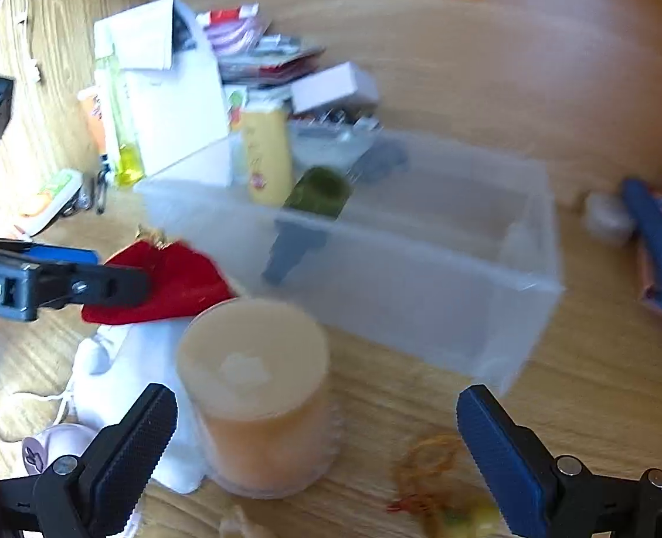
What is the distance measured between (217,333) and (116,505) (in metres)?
0.072

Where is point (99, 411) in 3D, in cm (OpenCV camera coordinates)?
(-10.6, 6.4, 13.2)

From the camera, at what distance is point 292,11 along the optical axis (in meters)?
0.356

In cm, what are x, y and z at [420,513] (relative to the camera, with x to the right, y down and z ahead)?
(4.0, 10.3, 12.6)

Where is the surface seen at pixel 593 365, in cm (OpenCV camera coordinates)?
(17.0, 5.8, 18.2)

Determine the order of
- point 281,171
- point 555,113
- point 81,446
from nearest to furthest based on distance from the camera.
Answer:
point 81,446 → point 281,171 → point 555,113

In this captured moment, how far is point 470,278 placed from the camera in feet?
0.473

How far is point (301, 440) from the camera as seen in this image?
0.115 m

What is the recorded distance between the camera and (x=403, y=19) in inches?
12.58

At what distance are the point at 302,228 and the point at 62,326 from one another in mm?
198

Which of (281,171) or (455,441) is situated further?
(281,171)

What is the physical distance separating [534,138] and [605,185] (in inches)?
3.97

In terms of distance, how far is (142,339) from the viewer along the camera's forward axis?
15.2 centimetres

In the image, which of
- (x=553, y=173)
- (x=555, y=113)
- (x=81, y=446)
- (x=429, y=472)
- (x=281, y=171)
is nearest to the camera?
(x=81, y=446)

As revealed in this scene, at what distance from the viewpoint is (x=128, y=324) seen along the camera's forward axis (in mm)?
156

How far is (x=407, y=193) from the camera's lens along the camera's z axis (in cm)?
30.6

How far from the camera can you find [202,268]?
195mm

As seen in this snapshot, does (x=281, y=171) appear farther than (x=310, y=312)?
Yes

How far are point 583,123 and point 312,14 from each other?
1.069ft

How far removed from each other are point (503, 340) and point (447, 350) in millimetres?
34

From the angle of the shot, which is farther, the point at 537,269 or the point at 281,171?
the point at 281,171

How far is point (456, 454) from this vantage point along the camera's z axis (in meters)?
0.148
